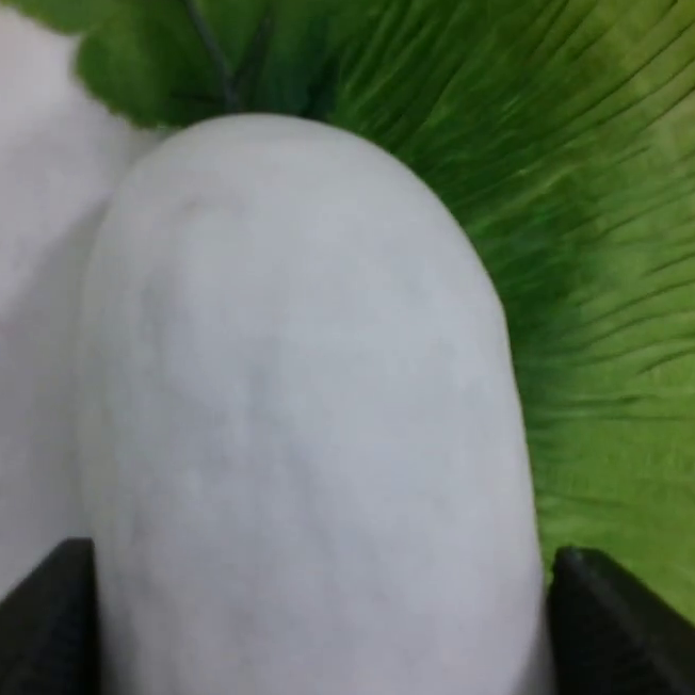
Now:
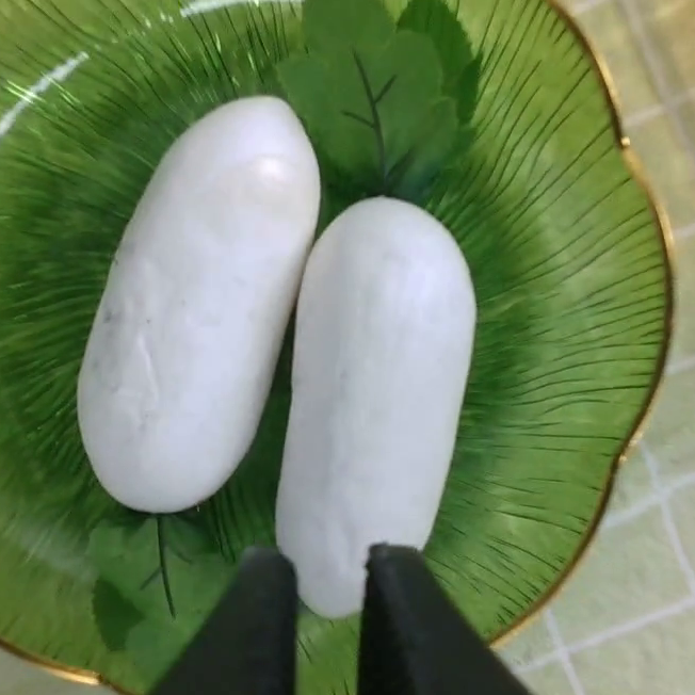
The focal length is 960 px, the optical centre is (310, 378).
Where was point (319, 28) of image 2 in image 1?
out of view
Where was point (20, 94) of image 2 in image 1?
out of view
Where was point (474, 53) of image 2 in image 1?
out of view
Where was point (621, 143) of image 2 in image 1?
out of view
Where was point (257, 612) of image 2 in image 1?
on the gripper
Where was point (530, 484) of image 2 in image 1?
[618, 507]
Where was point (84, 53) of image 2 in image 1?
out of view
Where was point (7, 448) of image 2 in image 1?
out of view
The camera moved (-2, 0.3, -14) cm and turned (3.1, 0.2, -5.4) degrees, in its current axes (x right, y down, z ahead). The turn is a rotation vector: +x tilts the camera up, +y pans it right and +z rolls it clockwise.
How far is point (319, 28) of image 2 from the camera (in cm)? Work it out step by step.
Match in image 1: out of view, so can't triangulate
Depth: about 27.1 cm
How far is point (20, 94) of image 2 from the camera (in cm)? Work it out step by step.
Match in image 1: out of view, so can't triangulate
Depth: about 29.2 cm
